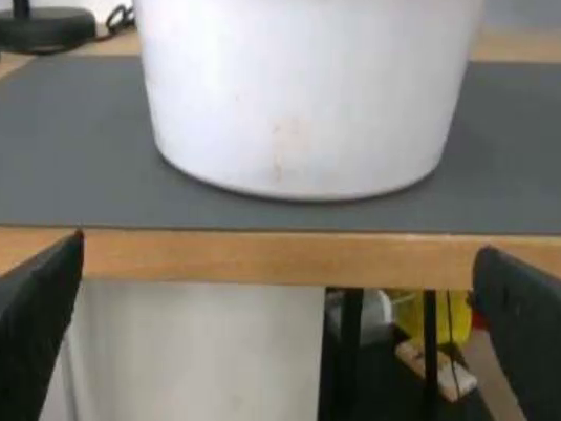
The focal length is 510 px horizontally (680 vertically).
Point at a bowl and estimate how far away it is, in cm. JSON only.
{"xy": [311, 74], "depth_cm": 25.5}
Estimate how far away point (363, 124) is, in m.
0.272
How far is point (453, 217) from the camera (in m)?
0.287
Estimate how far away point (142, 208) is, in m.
0.293
